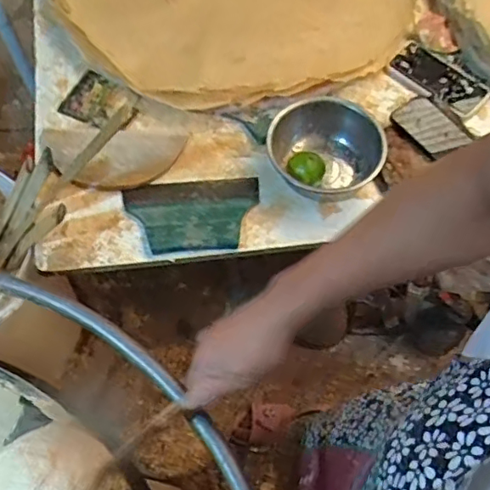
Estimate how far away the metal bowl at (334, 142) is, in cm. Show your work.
Endpoints: (266, 148), (387, 148)
True size ≈ 17.7 cm
Size in pixels = 387 − 266 = 121 px
Focal length ≈ 570 px
Distance = focal length × true size ÷ size in pixels = 570 × 17.7 ÷ 121 = 83.4 cm
